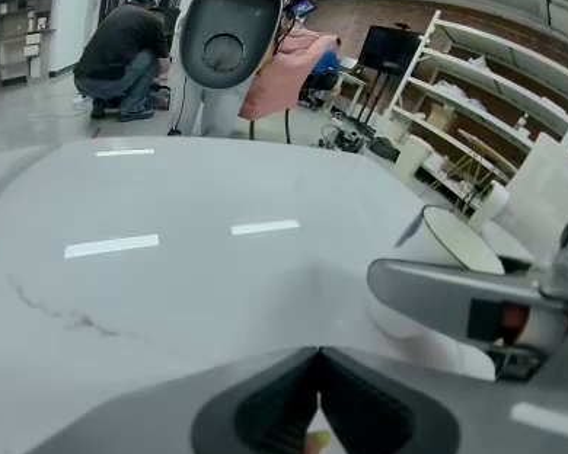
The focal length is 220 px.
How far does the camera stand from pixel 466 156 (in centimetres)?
203.0

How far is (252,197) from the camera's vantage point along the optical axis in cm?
25.7

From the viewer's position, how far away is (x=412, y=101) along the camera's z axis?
104.62 inches

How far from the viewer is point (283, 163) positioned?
34.5 cm

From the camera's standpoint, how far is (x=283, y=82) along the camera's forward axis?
3.458 ft

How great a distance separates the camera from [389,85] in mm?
2863

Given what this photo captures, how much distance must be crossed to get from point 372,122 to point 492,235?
10.851ft

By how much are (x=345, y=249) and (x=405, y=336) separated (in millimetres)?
109

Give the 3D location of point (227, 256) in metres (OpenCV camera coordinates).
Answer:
(-0.048, 0.025, 0.186)

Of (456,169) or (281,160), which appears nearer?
(281,160)

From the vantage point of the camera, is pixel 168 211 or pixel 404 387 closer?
pixel 404 387

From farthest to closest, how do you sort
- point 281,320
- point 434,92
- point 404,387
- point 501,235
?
point 434,92, point 501,235, point 281,320, point 404,387

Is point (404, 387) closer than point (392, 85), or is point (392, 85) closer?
point (404, 387)

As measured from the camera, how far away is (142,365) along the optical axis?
0.351 feet

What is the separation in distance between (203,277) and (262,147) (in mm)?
269

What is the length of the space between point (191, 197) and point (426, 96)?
3.570m

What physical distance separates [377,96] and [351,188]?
11.765 feet

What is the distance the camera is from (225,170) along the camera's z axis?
28.2 centimetres

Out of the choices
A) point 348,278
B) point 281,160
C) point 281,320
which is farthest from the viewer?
point 281,160

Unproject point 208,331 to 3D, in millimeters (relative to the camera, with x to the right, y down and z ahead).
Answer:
(-51, 68, 135)

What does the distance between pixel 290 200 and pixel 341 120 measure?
3.641 metres

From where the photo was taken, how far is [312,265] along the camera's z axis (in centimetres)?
20.4

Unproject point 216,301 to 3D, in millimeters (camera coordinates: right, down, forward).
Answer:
(-50, 53, 152)
